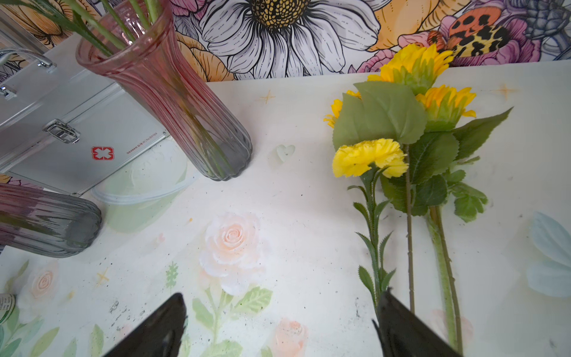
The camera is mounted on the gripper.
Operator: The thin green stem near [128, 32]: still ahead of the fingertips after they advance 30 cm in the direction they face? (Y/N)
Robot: N
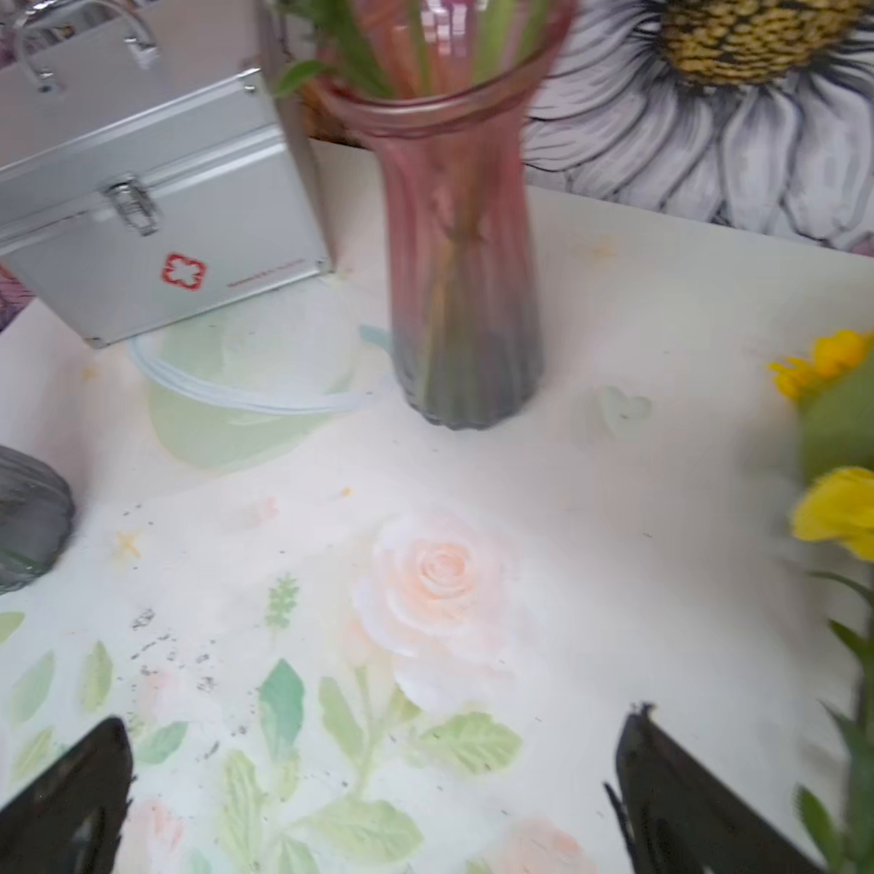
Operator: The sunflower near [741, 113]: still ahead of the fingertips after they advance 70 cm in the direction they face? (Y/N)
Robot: N
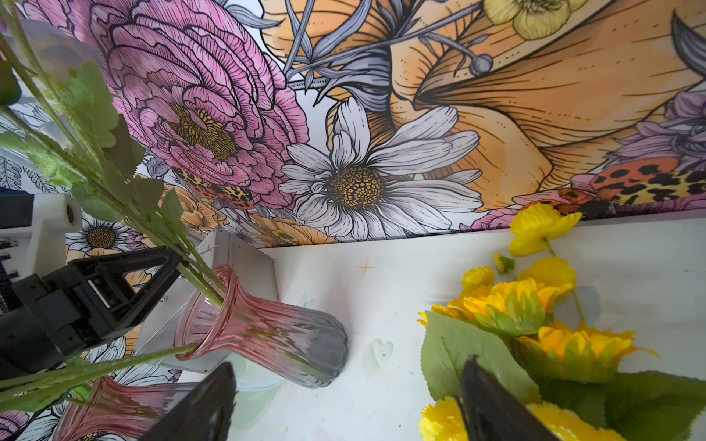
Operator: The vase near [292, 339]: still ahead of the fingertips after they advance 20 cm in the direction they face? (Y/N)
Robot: N
